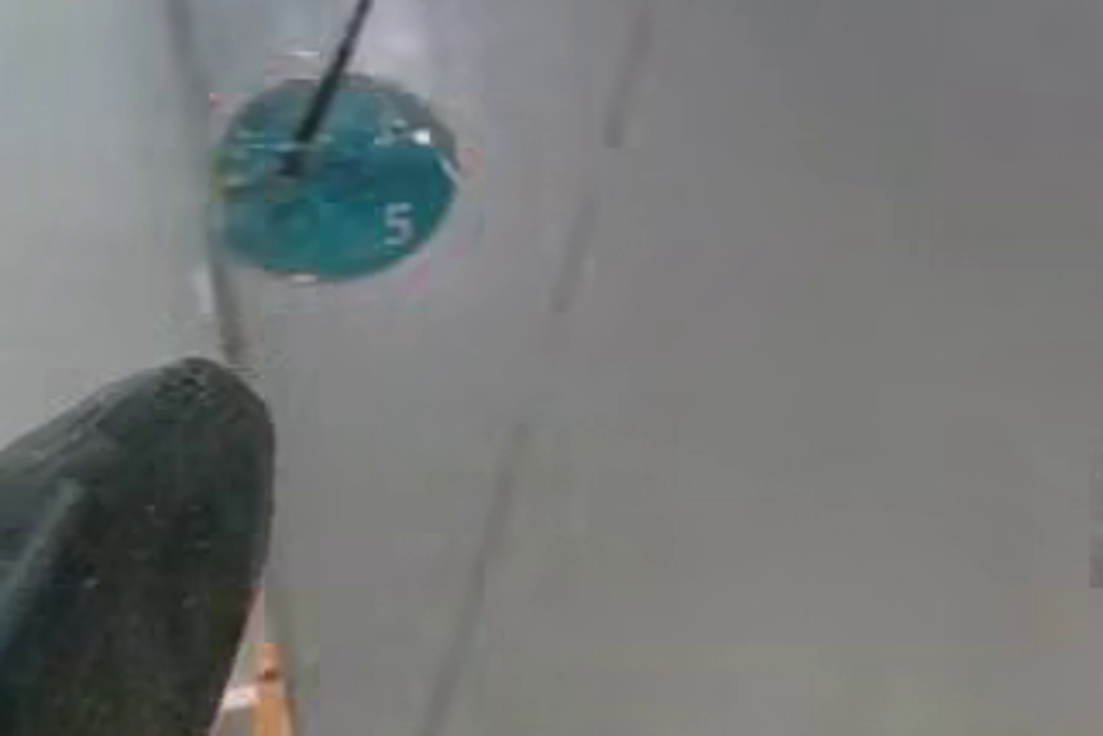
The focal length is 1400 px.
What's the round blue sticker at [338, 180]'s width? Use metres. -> 0.074 meters.
